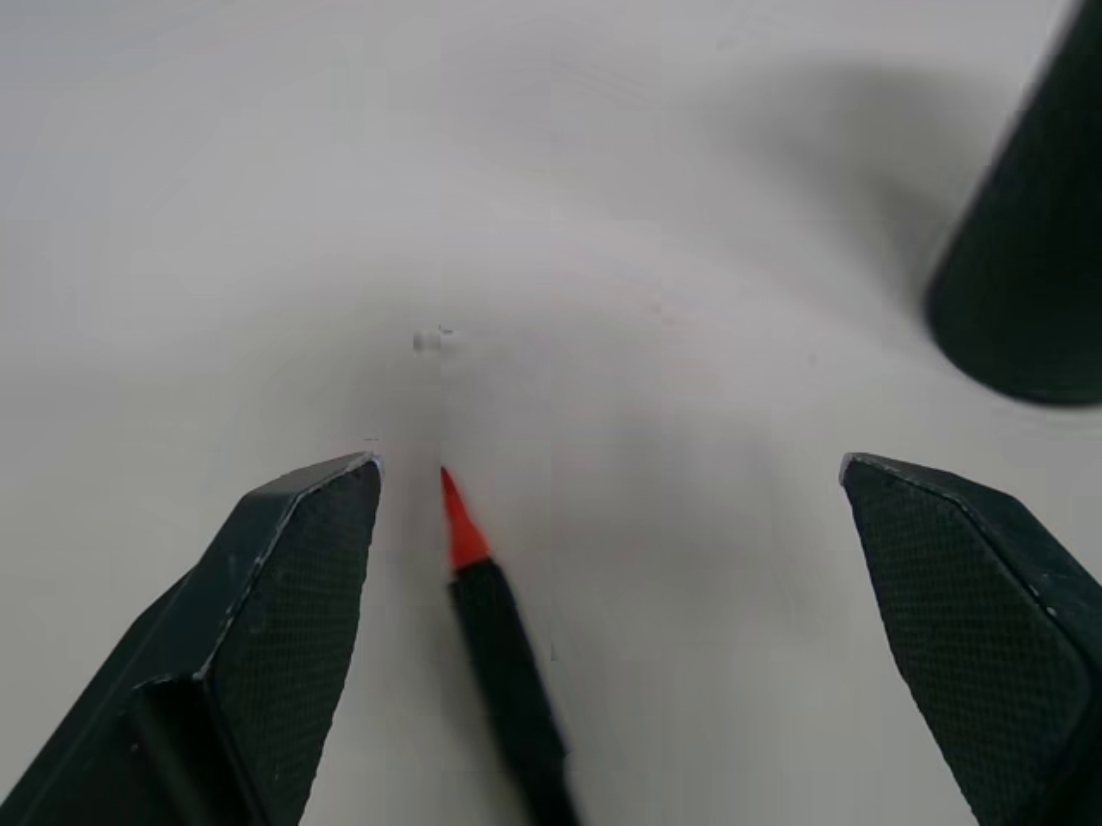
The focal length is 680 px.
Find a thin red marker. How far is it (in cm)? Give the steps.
Position in the image: (491, 637)
Edge pixels: (471, 659), (526, 640)
Size in pixels = sqrt((526 - 471)^2 + (659 - 640)^2) = 58 px
True size ≈ 1.2 cm
Distance = focal length * true size / size in pixels = 680 * 1.2 / 58 = 14.1 cm
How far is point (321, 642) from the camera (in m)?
0.076
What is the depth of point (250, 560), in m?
0.065
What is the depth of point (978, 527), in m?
0.072
